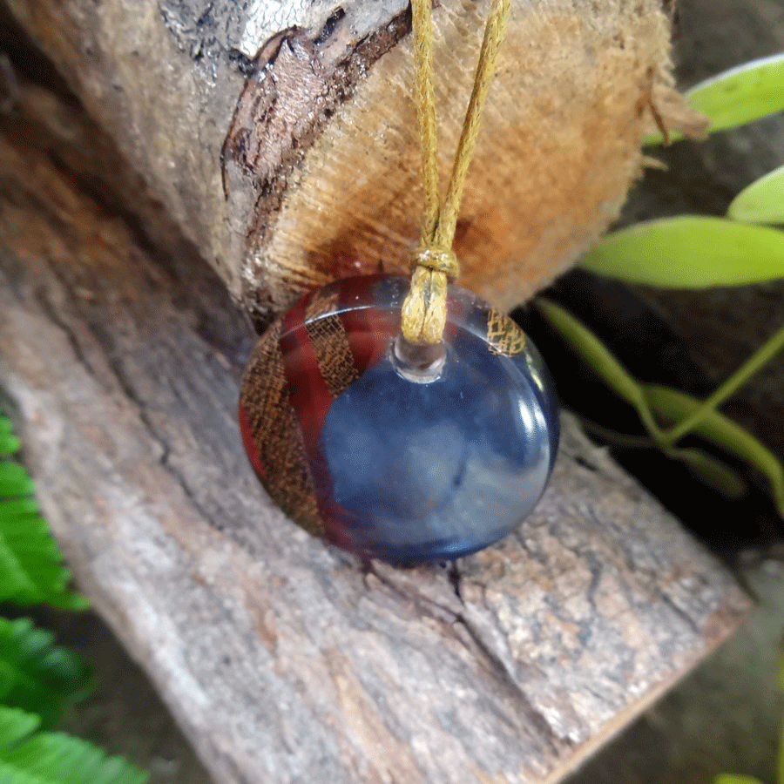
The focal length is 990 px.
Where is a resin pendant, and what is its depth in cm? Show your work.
Pixel: (399, 422)
Endpoints: (245, 377), (550, 469)
Size in pixels = √((550 − 245)² + (469 − 377)²) = 319 px
Physical size ≈ 3.9 cm
Distance from the camera = focal length × physical size / size in pixels = 990 × 3.9 / 319 = 12.1 cm
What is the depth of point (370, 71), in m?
0.11
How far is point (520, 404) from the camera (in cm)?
11.9
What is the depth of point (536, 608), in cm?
13.9
